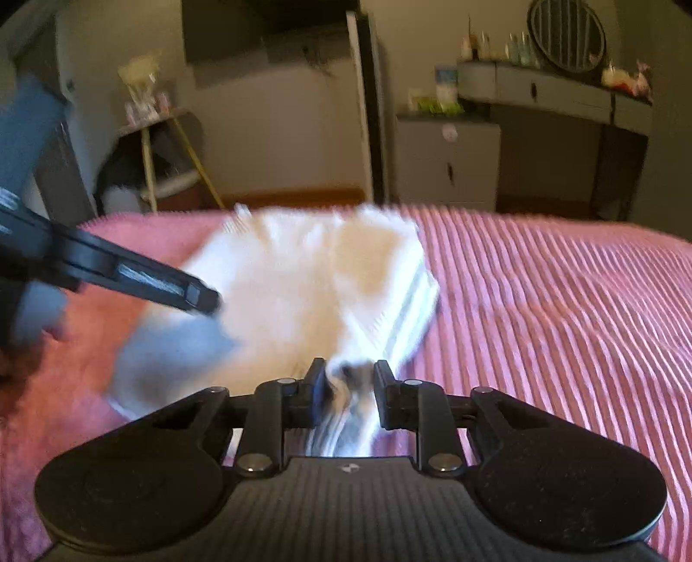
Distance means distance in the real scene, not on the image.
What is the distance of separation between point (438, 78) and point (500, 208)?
722 millimetres

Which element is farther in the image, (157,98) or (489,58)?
(157,98)

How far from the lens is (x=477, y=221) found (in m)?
0.353

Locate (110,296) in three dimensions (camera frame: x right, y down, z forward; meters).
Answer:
(-0.315, 0.002, 0.331)

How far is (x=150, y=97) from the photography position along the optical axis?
3.950ft

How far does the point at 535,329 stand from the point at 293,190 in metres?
1.744

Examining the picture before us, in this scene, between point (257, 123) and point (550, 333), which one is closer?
point (550, 333)

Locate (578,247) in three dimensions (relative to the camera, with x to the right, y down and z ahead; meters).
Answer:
(0.259, -0.054, 0.300)

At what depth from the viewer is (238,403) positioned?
8.9 centimetres

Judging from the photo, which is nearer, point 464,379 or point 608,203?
point 464,379

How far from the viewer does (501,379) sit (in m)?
0.201

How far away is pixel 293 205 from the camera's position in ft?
5.800

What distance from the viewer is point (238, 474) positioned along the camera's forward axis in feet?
0.175

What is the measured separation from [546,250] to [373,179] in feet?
3.881

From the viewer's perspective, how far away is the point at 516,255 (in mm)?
300

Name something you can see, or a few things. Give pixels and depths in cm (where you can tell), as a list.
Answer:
- grey dressing table [558, 91]: 82.4 cm
- sweater [312, 277]

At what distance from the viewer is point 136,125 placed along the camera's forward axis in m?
1.201

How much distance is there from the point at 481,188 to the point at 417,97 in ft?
1.649
